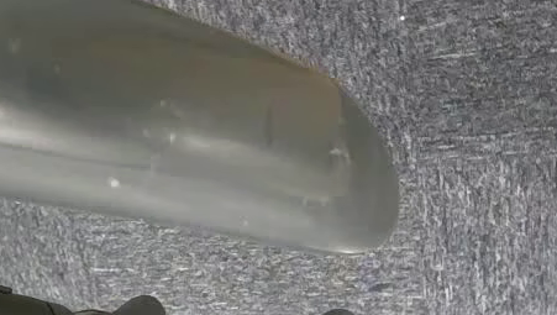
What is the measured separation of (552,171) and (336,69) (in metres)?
0.263

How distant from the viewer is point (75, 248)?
2.589 feet

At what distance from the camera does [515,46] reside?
59.7 cm

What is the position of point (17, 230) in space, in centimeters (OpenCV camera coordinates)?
(-41.7, 11.5, 80.2)

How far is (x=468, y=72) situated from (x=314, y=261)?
296 mm

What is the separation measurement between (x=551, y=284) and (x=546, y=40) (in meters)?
0.283

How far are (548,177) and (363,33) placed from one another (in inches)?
10.23

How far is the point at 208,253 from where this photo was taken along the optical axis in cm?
74.3

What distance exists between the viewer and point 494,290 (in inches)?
26.41

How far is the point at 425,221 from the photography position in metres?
0.666

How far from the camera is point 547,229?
639 millimetres

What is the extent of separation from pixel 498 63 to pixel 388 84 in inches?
4.46

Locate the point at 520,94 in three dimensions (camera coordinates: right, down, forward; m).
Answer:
(0.256, -0.065, 0.607)

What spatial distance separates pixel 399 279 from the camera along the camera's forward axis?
0.693 m

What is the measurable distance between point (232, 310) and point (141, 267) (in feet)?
0.497

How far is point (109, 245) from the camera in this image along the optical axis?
775 mm

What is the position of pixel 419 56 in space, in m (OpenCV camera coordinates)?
(0.152, -0.110, 0.618)

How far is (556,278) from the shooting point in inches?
25.69
